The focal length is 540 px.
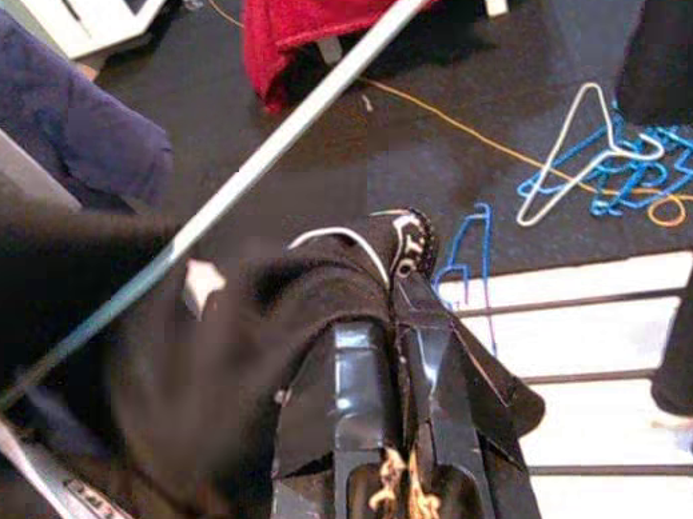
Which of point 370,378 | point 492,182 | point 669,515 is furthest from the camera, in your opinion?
point 492,182

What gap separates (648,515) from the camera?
695 millimetres

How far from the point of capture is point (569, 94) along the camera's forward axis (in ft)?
3.438

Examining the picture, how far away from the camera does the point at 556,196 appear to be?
0.936 m

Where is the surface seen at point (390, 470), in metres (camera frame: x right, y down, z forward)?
(0.005, 0.025, 0.065)

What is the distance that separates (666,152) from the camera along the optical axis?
0.908 metres

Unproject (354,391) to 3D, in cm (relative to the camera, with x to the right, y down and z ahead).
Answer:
(0.1, 1.7, 7.1)

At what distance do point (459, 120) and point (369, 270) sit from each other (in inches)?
42.56

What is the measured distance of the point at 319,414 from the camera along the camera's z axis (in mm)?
68

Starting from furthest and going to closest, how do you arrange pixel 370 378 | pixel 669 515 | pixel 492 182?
pixel 492 182 → pixel 669 515 → pixel 370 378

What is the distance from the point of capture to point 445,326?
75 millimetres

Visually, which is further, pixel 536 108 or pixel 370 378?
pixel 536 108

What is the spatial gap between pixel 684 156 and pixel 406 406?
100.9cm

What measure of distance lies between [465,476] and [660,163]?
1002mm

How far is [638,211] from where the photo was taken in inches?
34.59

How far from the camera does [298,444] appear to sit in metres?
0.067

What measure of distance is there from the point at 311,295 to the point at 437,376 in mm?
35

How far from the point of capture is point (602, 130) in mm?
974

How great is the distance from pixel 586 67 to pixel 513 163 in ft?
0.910

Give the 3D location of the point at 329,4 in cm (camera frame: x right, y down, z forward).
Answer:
(-3.7, -54.2, 110.7)

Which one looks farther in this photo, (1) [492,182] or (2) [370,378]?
(1) [492,182]

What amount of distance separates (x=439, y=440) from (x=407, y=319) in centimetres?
1.9
